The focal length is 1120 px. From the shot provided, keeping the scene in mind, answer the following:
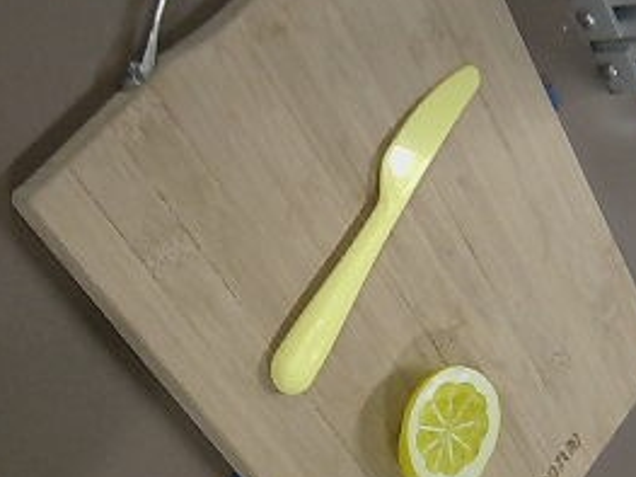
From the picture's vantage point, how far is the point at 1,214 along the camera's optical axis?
40.7 centimetres

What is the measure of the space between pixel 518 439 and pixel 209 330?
206mm

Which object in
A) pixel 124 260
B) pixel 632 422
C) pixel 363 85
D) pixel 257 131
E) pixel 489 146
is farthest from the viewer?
pixel 632 422

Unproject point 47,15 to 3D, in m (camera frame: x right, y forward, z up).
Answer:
(-0.097, 0.413, 0.079)

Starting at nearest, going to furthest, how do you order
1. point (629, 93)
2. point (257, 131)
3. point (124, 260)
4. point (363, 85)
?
point (124, 260) < point (257, 131) < point (363, 85) < point (629, 93)

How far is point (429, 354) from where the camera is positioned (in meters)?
0.527

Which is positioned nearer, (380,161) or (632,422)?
(380,161)

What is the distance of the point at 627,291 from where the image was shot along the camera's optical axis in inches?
24.41

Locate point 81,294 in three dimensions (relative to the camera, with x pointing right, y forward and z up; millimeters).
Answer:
(-90, 429, -21)

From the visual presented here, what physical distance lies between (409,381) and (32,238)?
193 millimetres

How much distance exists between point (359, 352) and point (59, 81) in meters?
0.175

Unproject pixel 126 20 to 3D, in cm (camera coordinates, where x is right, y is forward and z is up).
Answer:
(-7.1, 43.3, 8.1)

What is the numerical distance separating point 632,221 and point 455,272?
153mm

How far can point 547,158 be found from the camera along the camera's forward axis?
22.29 inches

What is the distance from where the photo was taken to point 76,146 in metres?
0.409

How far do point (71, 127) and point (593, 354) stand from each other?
0.321 m

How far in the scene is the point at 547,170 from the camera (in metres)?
0.567

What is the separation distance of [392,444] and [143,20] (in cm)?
21.9

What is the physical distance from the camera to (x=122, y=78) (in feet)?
1.420

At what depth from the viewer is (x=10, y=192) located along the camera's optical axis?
1.342 feet

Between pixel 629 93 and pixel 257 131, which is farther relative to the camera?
pixel 629 93

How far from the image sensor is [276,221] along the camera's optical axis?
464mm
